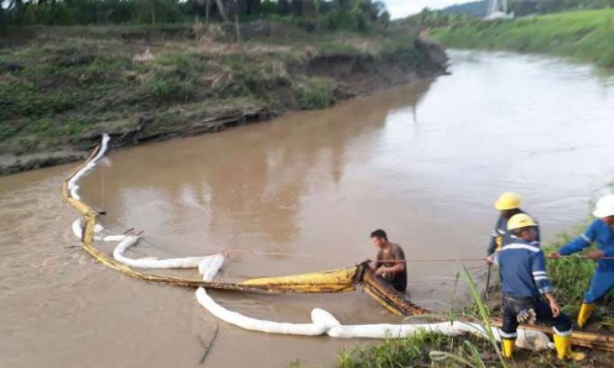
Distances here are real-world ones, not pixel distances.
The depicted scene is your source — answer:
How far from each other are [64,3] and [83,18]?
1037mm

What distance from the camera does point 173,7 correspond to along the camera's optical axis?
28.4 meters

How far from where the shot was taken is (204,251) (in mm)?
8641

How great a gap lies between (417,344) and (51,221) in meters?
7.89

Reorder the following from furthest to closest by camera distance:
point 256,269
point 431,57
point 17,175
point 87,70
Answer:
point 431,57 → point 87,70 → point 17,175 → point 256,269

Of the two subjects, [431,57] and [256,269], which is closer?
[256,269]

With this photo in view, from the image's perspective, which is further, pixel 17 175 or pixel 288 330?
pixel 17 175

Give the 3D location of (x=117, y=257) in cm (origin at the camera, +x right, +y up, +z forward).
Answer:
(-271, -106, 792)

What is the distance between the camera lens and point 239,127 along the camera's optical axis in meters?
19.7

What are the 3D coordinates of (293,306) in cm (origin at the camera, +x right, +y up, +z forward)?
(-15, -139, 632)

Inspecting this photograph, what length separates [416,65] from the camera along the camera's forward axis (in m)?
36.1

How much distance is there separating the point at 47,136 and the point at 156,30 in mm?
9634

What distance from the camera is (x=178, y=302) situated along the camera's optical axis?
6.57 metres

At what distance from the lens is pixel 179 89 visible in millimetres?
19672

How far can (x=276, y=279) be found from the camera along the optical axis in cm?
634

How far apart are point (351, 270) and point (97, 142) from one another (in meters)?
12.9

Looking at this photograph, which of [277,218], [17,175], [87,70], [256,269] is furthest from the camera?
[87,70]

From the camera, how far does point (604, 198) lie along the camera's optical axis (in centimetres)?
449

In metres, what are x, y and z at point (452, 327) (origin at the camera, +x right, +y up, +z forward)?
(1.28, -1.27, 4.89)

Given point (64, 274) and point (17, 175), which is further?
point (17, 175)

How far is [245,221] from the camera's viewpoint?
9.92 metres

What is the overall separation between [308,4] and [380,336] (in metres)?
33.4

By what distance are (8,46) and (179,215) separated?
13498mm
